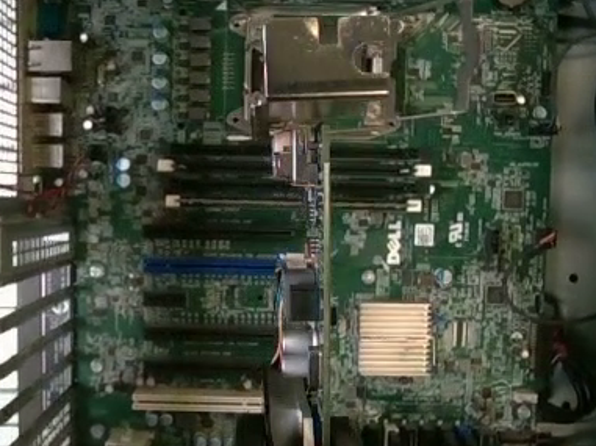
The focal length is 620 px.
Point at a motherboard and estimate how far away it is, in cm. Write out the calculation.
Pixel: (222, 151)
Edges: (72, 186), (548, 186)
Span in pixels = 548 - 72 = 476 px
Actual span ~ 28.4 cm
Distance from the camera = focal length * actual span / span in pixels = 620 * 28.4 / 476 = 37.0 cm
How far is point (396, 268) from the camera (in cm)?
37.0
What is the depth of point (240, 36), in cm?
36.1
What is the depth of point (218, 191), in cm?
36.5
